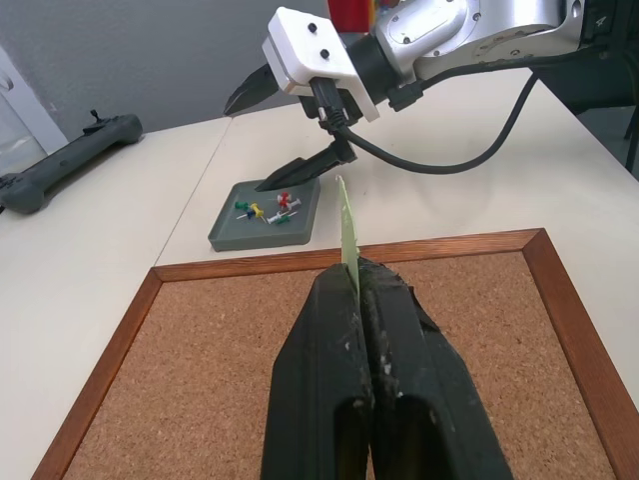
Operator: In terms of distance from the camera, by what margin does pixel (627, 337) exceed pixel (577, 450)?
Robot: About 3.6cm.
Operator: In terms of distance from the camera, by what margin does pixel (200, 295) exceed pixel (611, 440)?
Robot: About 12.8cm.
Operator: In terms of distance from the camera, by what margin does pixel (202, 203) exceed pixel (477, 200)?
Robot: About 10.5cm.
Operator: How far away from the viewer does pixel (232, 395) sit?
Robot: Roughly 22.0cm from the viewpoint.
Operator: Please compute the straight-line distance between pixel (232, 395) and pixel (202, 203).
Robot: Best guess: 24.3cm.
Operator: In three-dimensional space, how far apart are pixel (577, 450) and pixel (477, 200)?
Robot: I'd say 19.1cm.
